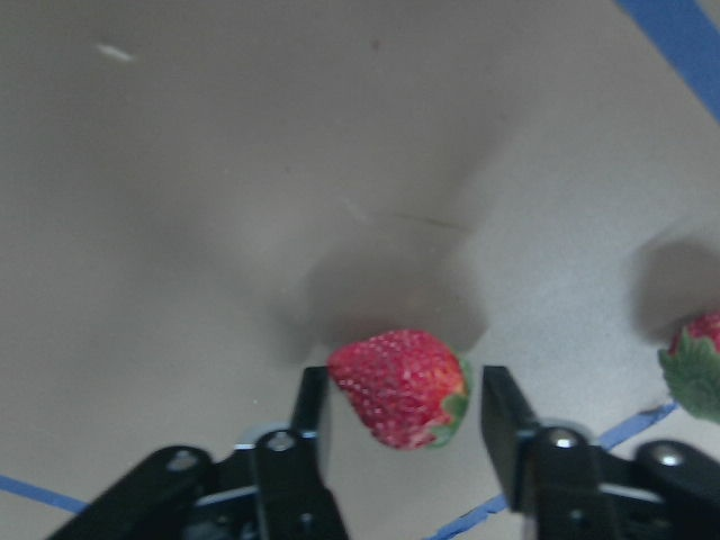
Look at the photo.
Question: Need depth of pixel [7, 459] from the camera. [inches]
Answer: 7.2

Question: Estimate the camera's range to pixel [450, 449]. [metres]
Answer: 0.190

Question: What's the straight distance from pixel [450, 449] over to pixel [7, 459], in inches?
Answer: 6.2

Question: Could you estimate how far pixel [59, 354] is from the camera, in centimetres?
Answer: 15.6

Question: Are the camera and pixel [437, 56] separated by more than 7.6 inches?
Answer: no

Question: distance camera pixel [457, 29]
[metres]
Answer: 0.107

